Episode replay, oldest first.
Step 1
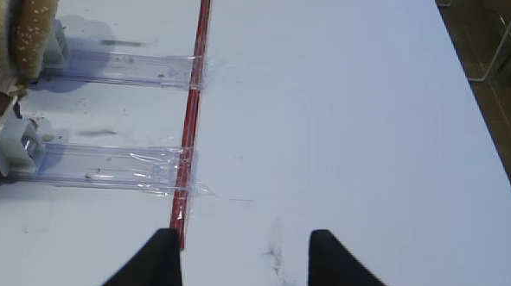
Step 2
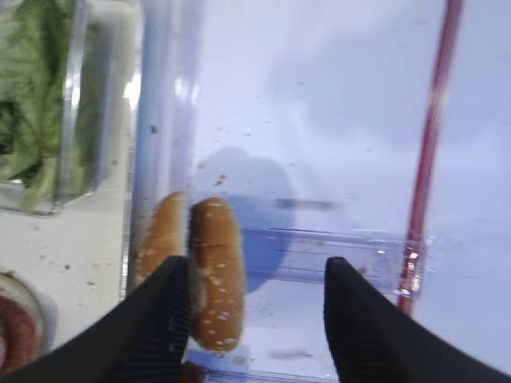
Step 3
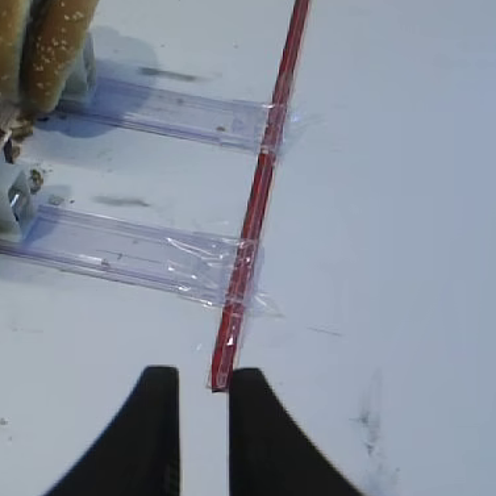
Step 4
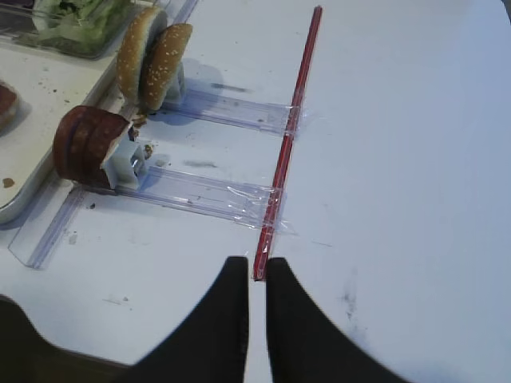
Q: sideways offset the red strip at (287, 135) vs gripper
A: right by 0.032 meters
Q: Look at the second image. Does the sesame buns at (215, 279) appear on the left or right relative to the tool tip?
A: left
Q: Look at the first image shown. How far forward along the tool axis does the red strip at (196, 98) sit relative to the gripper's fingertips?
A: 0.267 meters
